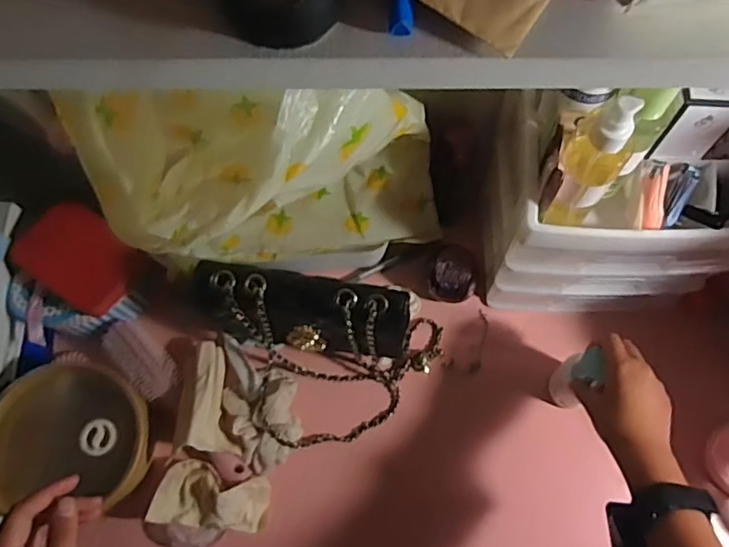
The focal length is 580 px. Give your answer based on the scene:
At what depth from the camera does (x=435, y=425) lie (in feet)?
2.109

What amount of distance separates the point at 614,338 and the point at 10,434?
59.8 cm

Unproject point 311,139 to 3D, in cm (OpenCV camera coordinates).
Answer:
(-2.9, -7.5, 33.4)

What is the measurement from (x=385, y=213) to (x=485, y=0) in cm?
39.8

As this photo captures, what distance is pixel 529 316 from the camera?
0.681 meters

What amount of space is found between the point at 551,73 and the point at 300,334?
1.382ft

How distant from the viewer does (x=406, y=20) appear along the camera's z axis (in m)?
0.219

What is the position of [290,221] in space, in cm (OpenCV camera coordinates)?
(-7.6, -5.5, 62.6)

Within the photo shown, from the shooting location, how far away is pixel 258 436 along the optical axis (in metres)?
0.630

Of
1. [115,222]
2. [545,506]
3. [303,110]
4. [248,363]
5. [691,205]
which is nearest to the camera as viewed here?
[303,110]

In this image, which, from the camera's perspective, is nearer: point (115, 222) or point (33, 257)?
point (115, 222)

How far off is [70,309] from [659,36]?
0.602 meters

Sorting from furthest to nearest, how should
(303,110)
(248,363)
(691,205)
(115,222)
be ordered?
(248,363), (691,205), (115,222), (303,110)

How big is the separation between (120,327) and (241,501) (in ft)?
0.756

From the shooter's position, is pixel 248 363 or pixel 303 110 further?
pixel 248 363

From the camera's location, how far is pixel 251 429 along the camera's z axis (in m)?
0.634

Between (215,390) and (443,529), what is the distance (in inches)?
11.32

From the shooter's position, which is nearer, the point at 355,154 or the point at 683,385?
the point at 355,154

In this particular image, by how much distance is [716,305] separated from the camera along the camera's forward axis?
635 millimetres

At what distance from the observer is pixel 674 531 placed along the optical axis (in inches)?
15.85

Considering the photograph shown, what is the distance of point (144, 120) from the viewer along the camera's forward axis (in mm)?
425

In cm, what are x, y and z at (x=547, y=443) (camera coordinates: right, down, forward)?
(20.3, 18.8, 62.2)

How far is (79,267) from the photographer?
0.642 metres
